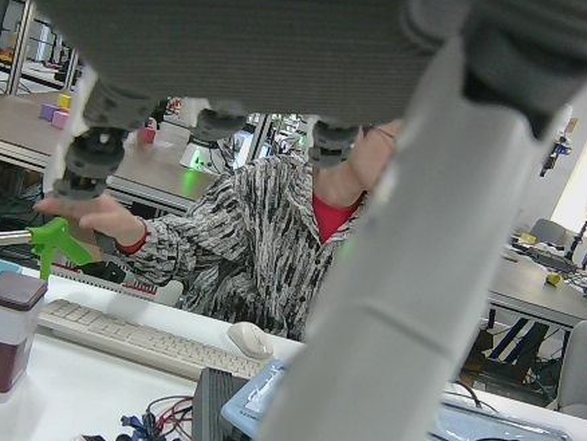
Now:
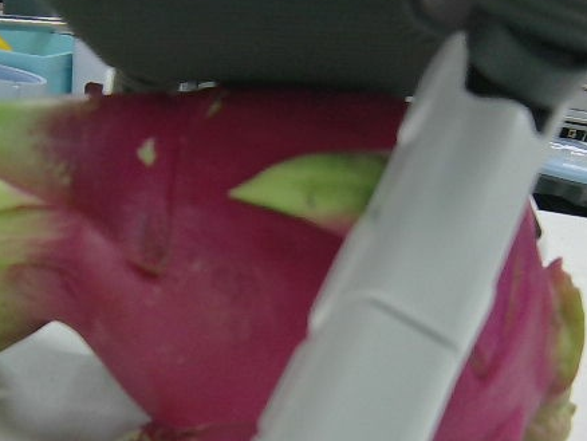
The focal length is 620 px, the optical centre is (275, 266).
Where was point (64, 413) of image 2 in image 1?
out of view
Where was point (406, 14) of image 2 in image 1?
on the gripper
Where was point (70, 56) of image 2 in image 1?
out of view
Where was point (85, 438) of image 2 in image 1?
out of view
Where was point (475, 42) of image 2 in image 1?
on the gripper
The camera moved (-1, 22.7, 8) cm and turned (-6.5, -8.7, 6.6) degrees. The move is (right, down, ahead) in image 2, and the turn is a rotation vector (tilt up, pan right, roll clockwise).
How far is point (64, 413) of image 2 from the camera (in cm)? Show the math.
In image 1: out of view, so can't triangulate
Depth ≈ 17.6 cm
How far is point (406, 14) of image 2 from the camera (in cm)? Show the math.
In image 1: it moves with the camera, so can't triangulate
Depth ≈ 7.8 cm
